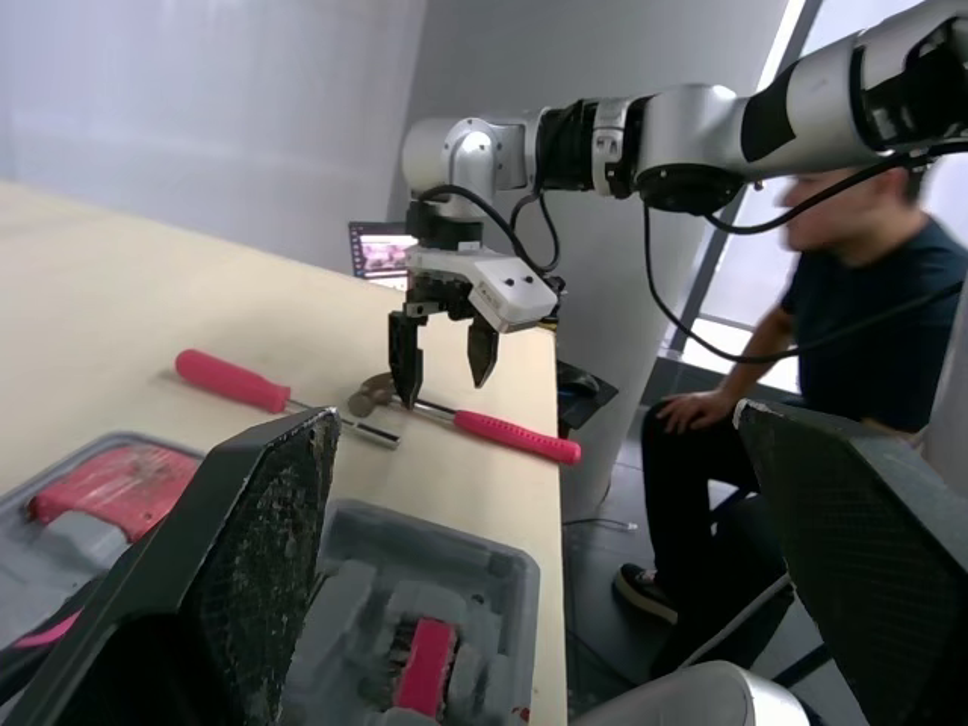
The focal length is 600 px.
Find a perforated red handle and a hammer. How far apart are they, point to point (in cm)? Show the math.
Perforated red handle: pixel (560, 449), depth ≈ 44.4 cm
Hammer: pixel (374, 394), depth ≈ 46.8 cm
Difference across the image ≈ 14.8 cm
Depth difference = 46.8 − 44.4 = 2.4 cm
Straight-line distance = √(difference across the image² + depth difference²) = √(14.8² + 2.4²) = 15.0 cm
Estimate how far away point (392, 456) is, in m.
0.409
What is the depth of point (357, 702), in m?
0.219
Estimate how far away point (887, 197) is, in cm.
83.5
